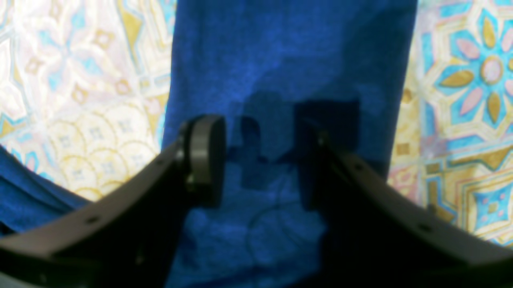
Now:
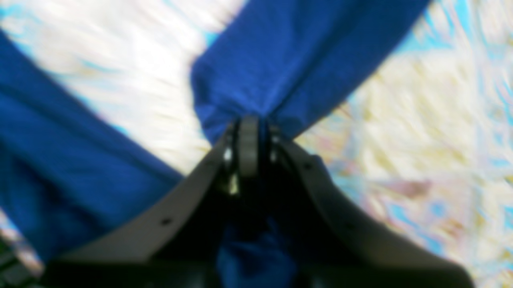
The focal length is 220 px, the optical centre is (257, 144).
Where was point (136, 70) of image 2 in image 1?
[29, 114]
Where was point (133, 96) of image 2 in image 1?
[36, 142]
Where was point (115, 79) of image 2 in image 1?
[14, 127]
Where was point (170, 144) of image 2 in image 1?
[86, 182]
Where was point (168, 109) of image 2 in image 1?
[71, 148]
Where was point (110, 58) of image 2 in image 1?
[2, 108]
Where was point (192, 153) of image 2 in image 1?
[109, 187]
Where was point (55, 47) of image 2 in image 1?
out of view
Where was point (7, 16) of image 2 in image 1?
out of view
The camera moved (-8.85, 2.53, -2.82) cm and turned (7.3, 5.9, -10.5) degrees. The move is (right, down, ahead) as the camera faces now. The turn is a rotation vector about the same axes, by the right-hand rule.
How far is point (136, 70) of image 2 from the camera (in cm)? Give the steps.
In image 1: (29, 114)
Lens distortion: small
Corrected for the turn = (29, 114) rotated by (-7.3, -5.9, 10.5) degrees = (-9, 93)
Disparity in x = -9 - 136 = -145 px
Pixels from centre = -9 - 257 = -266 px
Depth = (focal length * move right - pixels from centre * move ahead) / disparity = (220 * (-8.85) - (-266) * (-2.82)) / (-145) = (-1947 - 750.12) / (-145) = -2697.12 / (-145) = 18.6 cm
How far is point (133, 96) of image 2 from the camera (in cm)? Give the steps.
In image 1: (36, 142)
Lens distortion: small
Corrected for the turn = (36, 142) rotated by (-7.3, -5.9, 10.5) degrees = (-11, 124)
Disparity in x = -11 - 133 = -144 px
Pixels from centre = -11 - 257 = -268 px
Depth = (focal length * move right - pixels from centre * move ahead) / disparity = (220 * (-8.85) - (-268) * (-2.82)) / (-144) = (-1947 - 755.76) / (-144) = -2702.76 / (-144) = 18.8 cm
